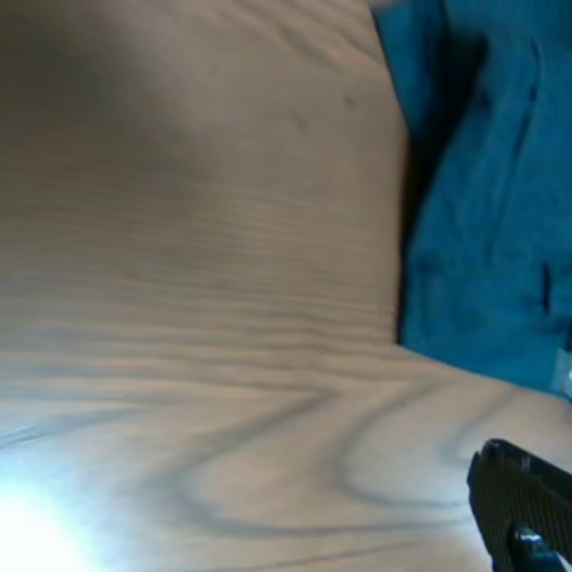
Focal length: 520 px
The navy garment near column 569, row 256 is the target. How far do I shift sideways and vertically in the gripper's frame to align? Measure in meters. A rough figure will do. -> It's 0.25 meters right and 0.07 meters down.
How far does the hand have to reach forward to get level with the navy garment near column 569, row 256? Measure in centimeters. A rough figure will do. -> That'd be 27 centimeters.
